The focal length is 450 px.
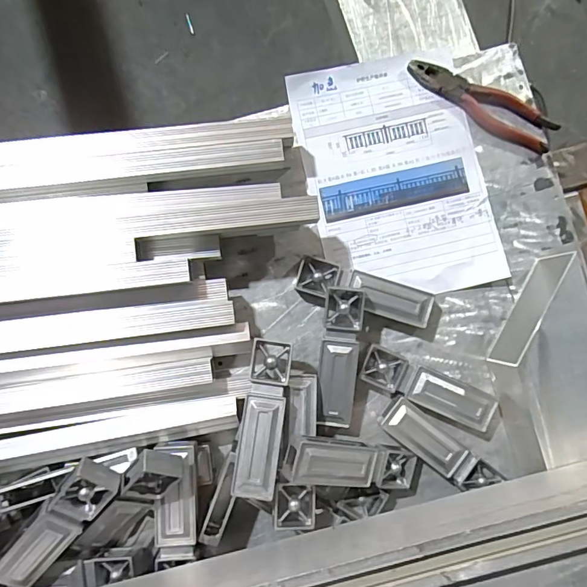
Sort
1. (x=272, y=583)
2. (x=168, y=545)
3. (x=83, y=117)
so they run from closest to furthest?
(x=272, y=583) → (x=168, y=545) → (x=83, y=117)

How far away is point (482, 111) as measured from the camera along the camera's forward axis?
54.0 centimetres

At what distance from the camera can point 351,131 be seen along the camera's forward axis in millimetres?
543

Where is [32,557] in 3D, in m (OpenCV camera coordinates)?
(-0.250, 0.253, 0.434)

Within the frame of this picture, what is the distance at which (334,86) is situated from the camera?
0.544 meters

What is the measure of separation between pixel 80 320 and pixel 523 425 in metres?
0.482

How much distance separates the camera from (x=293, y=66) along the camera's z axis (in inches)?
45.61

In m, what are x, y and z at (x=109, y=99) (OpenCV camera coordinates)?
(-0.461, -0.484, 1.134)

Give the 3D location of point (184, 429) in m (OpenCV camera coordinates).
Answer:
(-0.122, 0.152, 0.506)

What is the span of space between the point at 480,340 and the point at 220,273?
316mm

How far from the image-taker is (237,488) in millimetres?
448

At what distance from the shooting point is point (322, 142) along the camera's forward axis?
1.770 feet

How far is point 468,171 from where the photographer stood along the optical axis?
541 millimetres

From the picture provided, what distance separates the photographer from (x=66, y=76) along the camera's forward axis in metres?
1.108

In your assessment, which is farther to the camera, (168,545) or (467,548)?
(168,545)

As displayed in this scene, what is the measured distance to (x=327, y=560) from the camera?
39.6cm

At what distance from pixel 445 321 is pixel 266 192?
10.17 inches

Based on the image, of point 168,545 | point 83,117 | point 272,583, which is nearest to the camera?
point 272,583

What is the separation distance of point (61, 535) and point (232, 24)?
3.909ft

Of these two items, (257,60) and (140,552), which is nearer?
(140,552)

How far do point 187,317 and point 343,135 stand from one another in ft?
0.923

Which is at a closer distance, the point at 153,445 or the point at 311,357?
the point at 153,445

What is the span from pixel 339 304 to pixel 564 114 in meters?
1.079
